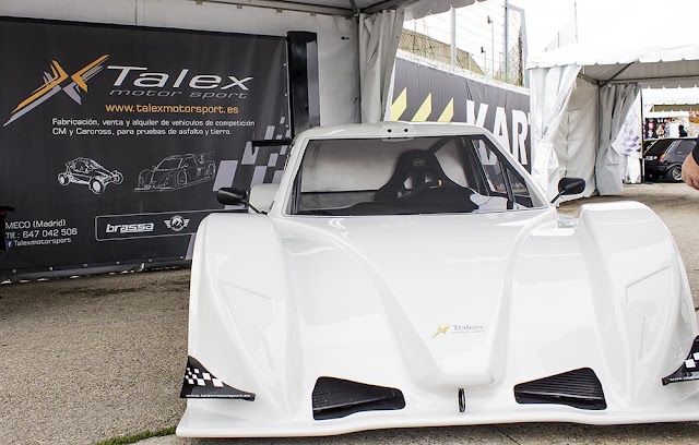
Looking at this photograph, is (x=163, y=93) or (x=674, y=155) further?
(x=674, y=155)

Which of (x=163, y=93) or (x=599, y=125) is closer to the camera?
(x=163, y=93)

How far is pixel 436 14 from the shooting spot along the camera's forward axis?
700cm

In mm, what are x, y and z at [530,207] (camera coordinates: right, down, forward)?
(969, -79, 3684)

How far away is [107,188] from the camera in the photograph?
22.1ft

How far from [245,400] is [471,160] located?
2.46 metres

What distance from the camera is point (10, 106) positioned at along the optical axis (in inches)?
246

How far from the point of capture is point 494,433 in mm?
2443

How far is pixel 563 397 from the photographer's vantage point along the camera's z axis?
2359 mm

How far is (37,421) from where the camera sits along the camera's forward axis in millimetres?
2832

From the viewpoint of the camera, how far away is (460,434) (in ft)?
8.04

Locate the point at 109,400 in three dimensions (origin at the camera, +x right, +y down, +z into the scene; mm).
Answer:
(-1067, 794, 3057)

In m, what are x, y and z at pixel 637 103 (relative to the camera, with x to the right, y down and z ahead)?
(8.44, -3.51, 20.14)

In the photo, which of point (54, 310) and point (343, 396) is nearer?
point (343, 396)

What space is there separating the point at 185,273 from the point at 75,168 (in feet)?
4.78

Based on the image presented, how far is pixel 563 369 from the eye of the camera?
2.39 m

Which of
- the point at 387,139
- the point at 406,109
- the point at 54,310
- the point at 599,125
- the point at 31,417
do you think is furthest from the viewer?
the point at 599,125

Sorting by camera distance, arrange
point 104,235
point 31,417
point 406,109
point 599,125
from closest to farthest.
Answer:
point 31,417, point 104,235, point 406,109, point 599,125

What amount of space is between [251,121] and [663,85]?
1260 cm

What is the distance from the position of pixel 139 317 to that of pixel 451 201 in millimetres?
2569

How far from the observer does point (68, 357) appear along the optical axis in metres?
3.89

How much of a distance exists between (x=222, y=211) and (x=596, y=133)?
11.7m

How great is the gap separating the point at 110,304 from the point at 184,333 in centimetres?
136
